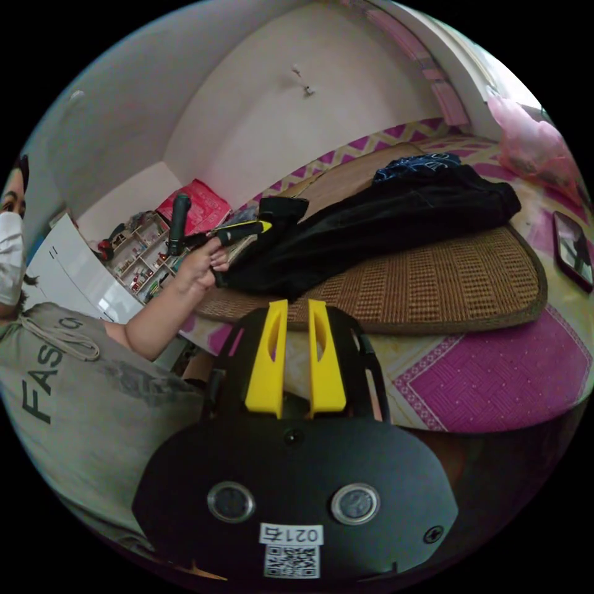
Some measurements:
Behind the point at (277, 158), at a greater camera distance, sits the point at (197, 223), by 0.70 m.
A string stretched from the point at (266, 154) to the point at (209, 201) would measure 1.52 m.
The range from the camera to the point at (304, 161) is 1.98 m.
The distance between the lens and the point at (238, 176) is 2.48 m.
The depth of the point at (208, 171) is 2.51 m.
